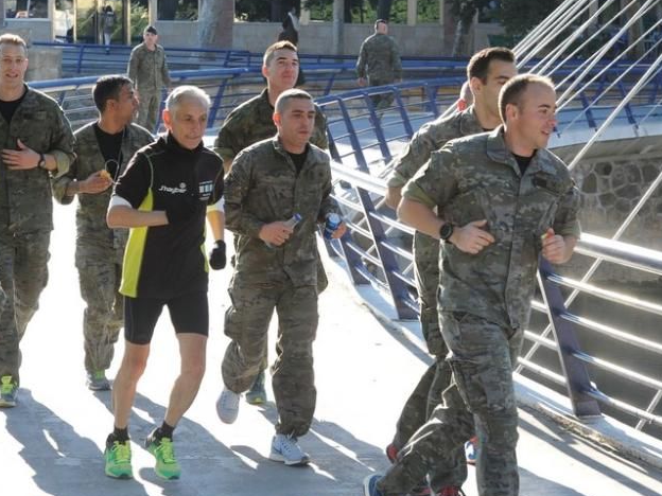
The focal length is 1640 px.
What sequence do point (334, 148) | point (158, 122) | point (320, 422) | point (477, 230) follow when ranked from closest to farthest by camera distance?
point (477, 230)
point (320, 422)
point (334, 148)
point (158, 122)

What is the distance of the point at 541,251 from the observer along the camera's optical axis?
5.46m

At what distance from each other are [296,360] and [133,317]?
787 millimetres

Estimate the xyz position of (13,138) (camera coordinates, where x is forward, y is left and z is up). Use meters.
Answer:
(7.81, 1.51, 0.52)

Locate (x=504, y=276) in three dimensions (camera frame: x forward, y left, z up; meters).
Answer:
(5.38, -0.57, -0.09)

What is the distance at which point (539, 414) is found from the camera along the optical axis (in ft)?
26.2

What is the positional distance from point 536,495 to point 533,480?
236 millimetres

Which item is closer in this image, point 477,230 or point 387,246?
point 477,230

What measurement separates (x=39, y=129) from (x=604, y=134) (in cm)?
1788

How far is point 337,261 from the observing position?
12.9 m

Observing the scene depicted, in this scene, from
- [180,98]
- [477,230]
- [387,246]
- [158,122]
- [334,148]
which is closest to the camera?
[477,230]

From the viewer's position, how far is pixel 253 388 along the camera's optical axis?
8378 millimetres

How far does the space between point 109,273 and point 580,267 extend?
20841mm

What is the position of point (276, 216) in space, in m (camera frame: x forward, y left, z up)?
(7.13, 0.24, 0.14)

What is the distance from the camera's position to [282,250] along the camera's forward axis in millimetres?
7129

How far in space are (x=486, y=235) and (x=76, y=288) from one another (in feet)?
22.9

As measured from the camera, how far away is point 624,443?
7234 millimetres

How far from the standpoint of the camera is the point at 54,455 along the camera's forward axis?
23.3 feet

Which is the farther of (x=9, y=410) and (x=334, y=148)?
(x=334, y=148)

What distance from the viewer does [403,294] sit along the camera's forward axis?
10.6 metres

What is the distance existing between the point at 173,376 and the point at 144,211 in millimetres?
2484

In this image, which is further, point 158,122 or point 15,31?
point 15,31

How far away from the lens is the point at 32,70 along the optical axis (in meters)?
29.9
